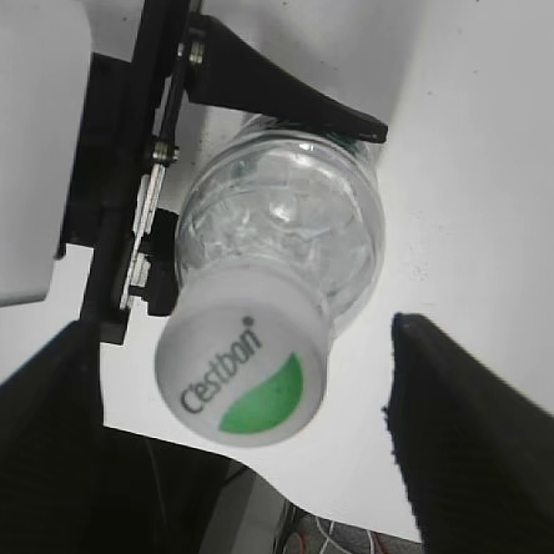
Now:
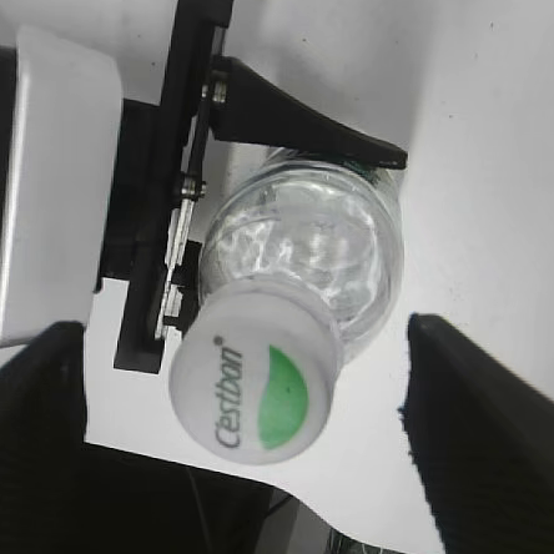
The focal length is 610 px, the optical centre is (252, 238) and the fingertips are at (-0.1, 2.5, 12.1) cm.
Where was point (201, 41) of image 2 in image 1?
out of view
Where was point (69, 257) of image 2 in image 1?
[28, 221]
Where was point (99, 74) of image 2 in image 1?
[67, 19]
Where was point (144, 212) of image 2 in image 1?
[111, 176]
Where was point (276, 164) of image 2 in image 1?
[256, 132]
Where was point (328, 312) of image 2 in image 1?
[318, 290]
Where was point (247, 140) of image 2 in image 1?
[225, 105]
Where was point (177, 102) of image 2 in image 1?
[151, 61]
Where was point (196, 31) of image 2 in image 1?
out of view
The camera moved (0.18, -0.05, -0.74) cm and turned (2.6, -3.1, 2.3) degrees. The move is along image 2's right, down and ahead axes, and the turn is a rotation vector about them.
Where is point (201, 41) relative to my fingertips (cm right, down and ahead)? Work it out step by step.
In image 1: out of view, so can't triangulate
Estimated depth ≈ 20.0 cm
Right of the camera = (x - centre x) * depth / focal length = (201 - 252) * 20.0 / 610 = -1.7 cm
Down from the camera = (y - centre y) * depth / focal length = (41 - 238) * 20.0 / 610 = -6.5 cm
From the fingertips = (right, down, depth) - fingertips = (-1.7, -6.5, 20.0) - (-0.1, 2.5, 12.1) = (-1.6, -9.0, 7.9) cm
If I closed now, would that point be between the fingertips? no
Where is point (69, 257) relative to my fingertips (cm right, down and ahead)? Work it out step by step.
In image 1: (28, 221)
Lens distortion: small
With the camera's turn undone = (28, 221) rotated by (-2.6, 3.1, -2.3) degrees = (65, 257)
Shift in x = 65 - 69 = -4 px, too small to triangulate
Estimated depth ≈ 14.1 cm
Right of the camera = (x - centre x) * depth / focal length = (69 - 252) * 14.1 / 610 = -4.2 cm
Down from the camera = (y - centre y) * depth / focal length = (257 - 238) * 14.1 / 610 = 0.4 cm
From the fingertips = (right, down, depth) - fingertips = (-4.2, 0.4, 14.1) - (-0.1, 2.5, 12.1) = (-4.1, -2.1, 2.0) cm
If I closed now, would that point be between the fingertips? no
